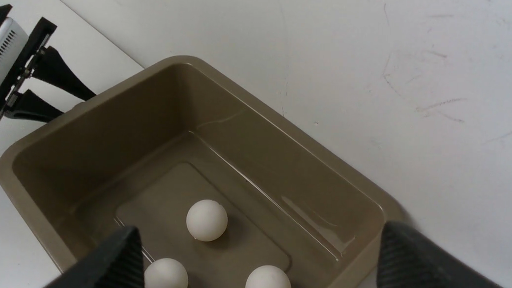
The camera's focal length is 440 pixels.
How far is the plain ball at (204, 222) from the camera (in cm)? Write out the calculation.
Physical size ≈ 3.9 cm
Edge pixels: (192, 235), (221, 206)
Size in the image = √((221 - 192)² + (235 - 206)²) = 41 px
Depth = focal length · physical size / size in the image = 440 · 3.9 / 41 = 41.9 cm
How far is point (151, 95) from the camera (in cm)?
47.6
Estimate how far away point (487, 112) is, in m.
0.264
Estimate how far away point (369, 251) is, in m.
0.343
